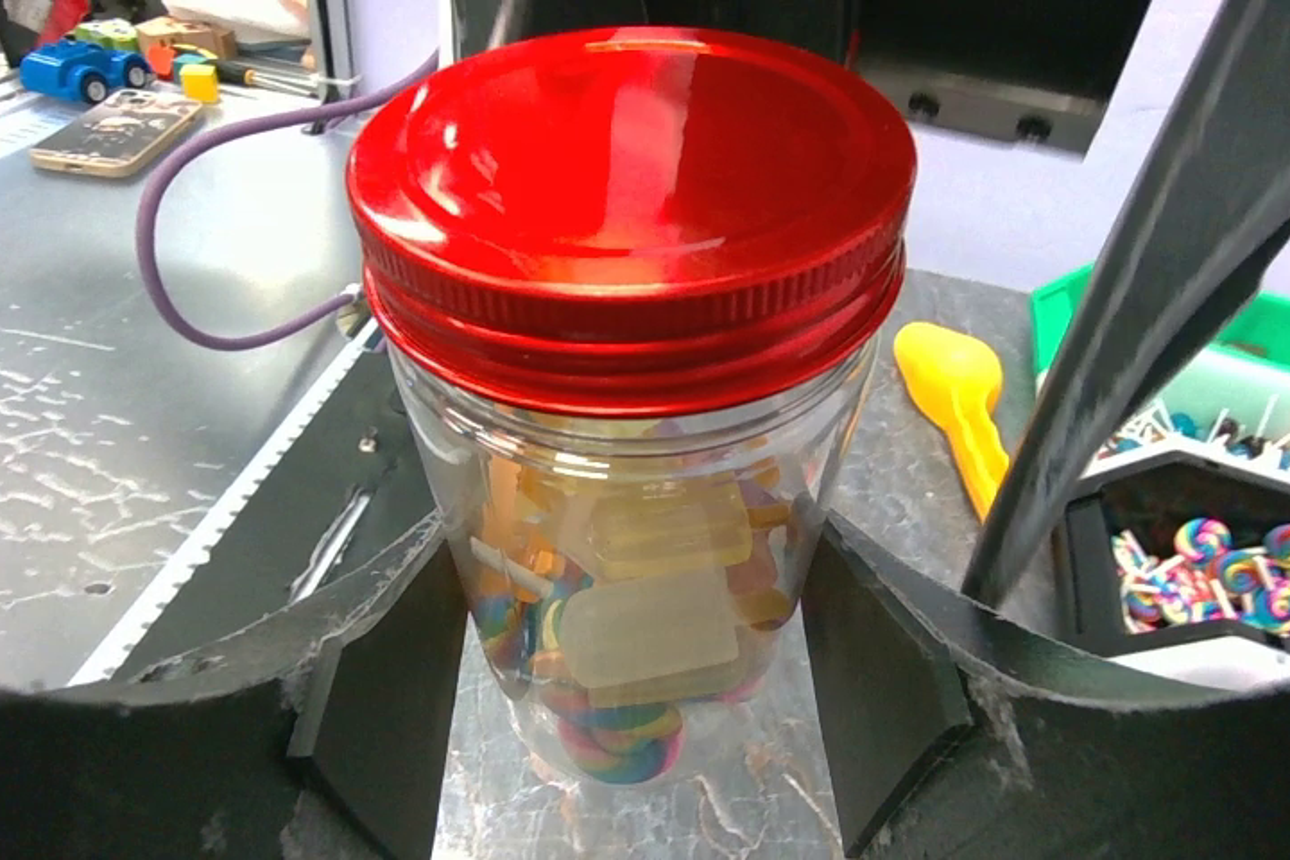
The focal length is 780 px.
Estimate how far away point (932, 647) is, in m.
0.081
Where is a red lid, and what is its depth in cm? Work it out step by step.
Location: (631, 187)
Endpoints: (357, 222), (902, 222)
Size in the image = 902 - 357 = 545 px
True size ~ 5.1 cm
Depth = focal length * true size / size in the image = 780 * 5.1 / 545 = 7.3 cm
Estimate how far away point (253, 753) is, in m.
0.061
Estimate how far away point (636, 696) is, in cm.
11.2
